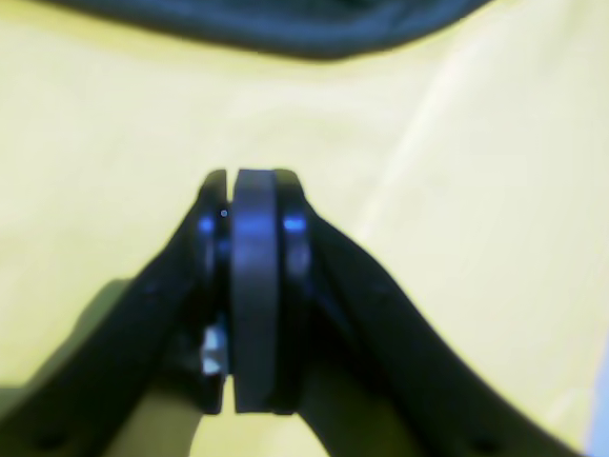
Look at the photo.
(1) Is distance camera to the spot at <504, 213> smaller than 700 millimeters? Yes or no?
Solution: yes
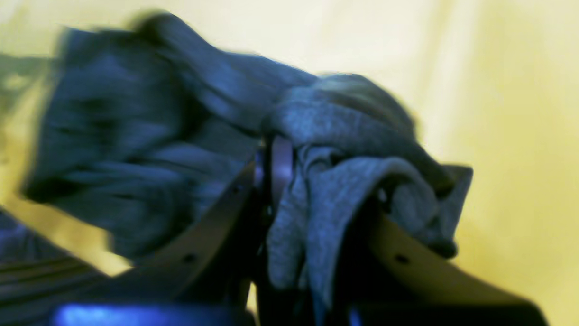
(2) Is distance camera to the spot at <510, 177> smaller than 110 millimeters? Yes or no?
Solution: no
